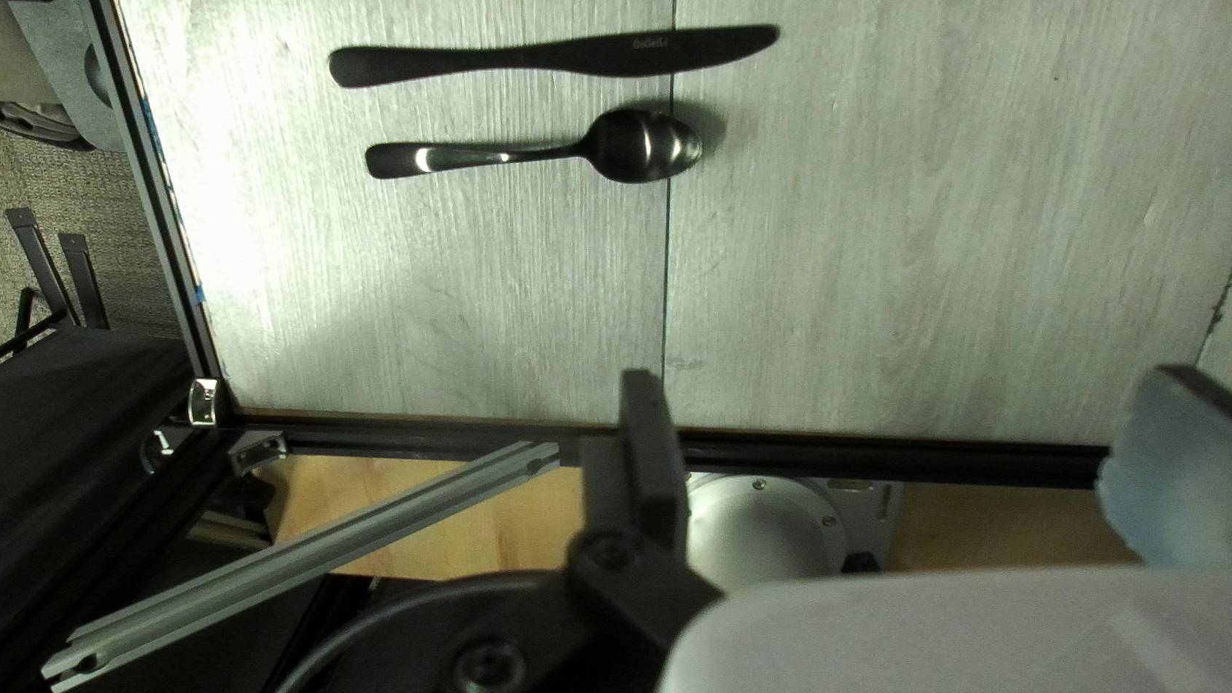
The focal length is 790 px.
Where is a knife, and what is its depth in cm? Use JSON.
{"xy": [663, 51], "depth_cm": 41.3}
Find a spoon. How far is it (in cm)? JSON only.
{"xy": [639, 144], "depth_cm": 42.3}
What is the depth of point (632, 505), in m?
0.122
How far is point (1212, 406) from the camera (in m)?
0.130
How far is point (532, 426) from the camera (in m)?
0.548
